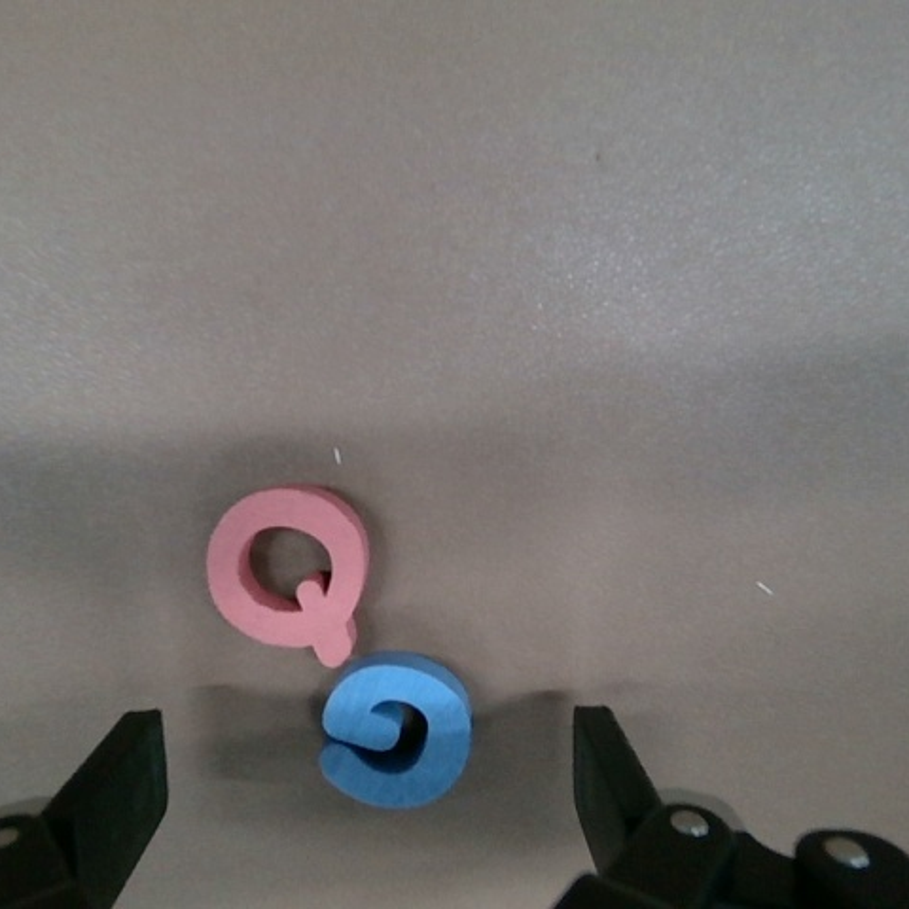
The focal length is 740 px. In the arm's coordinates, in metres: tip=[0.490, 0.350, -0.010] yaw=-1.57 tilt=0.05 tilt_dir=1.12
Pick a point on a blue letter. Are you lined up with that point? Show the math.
Blue letter: pixel (398, 730)
Where the gripper would land: (368, 724)
Gap right in the image ≈ 0.007 m
Gap up in the image ≈ 0.004 m
Image right, in the arm's axes = (cos(yaw), sin(yaw)) = (cos(-1.57), sin(-1.57)) = (0.001, -1.000)
Image up, in the arm's axes = (-sin(yaw), cos(yaw)) = (1.000, 0.001)
Move = gap right × image right + gap up × image up = 0.007 × (0.001, -1.000) + 0.004 × (1.000, 0.001) = (0.004, -0.007) m
New position = tip + move = (0.490, 0.350) + (0.004, -0.007) = (0.494, 0.343) m
Length of the move = √(0.004² + (-0.007)²) = 0.008 m
Lined up (within 0.02 m)? 0.008 < 0.02, so yes
